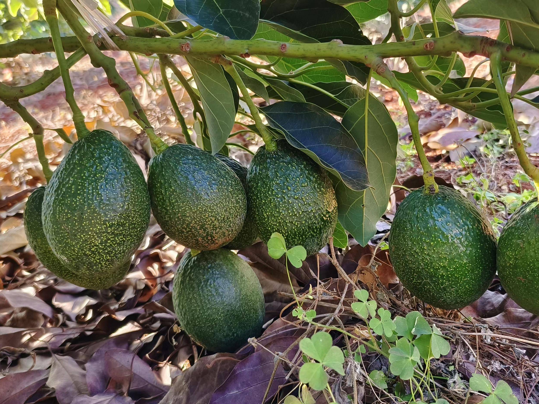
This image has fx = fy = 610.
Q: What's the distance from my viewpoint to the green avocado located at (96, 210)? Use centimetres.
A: Approx. 38.3 cm.
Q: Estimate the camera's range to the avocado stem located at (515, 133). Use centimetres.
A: Approx. 37.9 cm.
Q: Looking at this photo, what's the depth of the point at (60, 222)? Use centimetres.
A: Approx. 38.4 cm.
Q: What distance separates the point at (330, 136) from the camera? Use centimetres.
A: Approx. 43.0 cm.
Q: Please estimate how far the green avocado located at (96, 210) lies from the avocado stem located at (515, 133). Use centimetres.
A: Approx. 26.7 cm.
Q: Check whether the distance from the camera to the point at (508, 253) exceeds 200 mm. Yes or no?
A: Yes.
